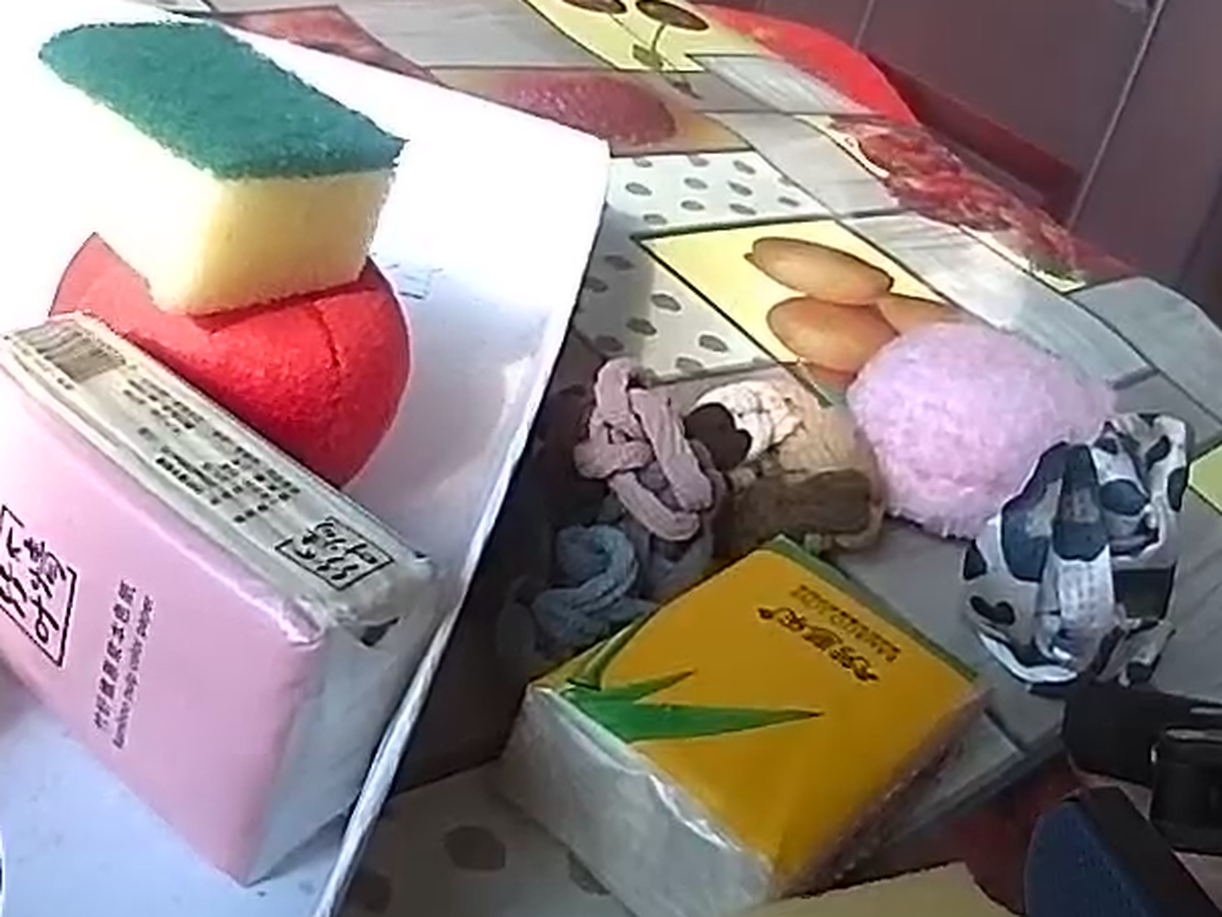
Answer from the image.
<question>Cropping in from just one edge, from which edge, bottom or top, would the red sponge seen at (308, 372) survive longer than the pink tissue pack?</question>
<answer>Bottom.</answer>
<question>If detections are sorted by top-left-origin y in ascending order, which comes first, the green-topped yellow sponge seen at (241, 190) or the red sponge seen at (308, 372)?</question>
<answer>The green-topped yellow sponge.</answer>
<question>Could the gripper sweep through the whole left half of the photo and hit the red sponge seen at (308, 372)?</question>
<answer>Yes.</answer>
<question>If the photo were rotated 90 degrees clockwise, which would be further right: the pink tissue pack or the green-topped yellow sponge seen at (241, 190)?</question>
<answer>The green-topped yellow sponge.</answer>
